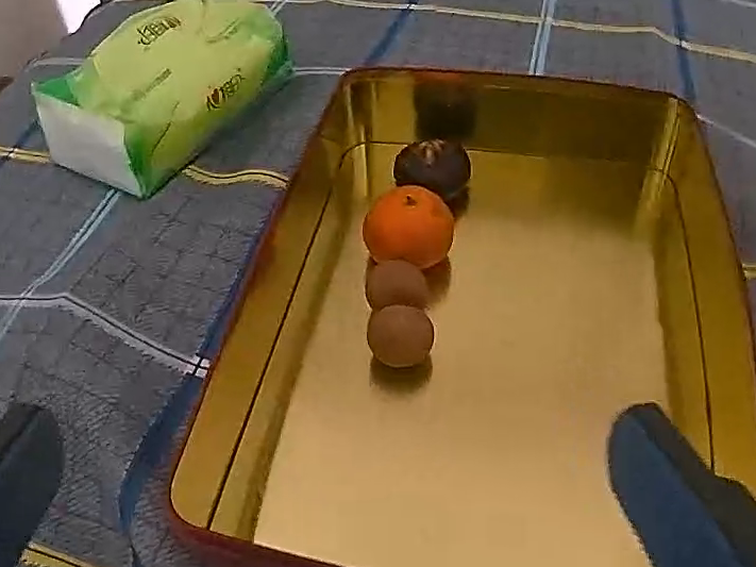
Sliding the dark fruit at pixel (433, 166) toward the green tissue pack? Push it left or right, as the camera sees it?
left

From the camera's view, to catch the green tissue pack before it topples sideways into the dark fruit at pixel (433, 166), put the support on its right or left side?
right

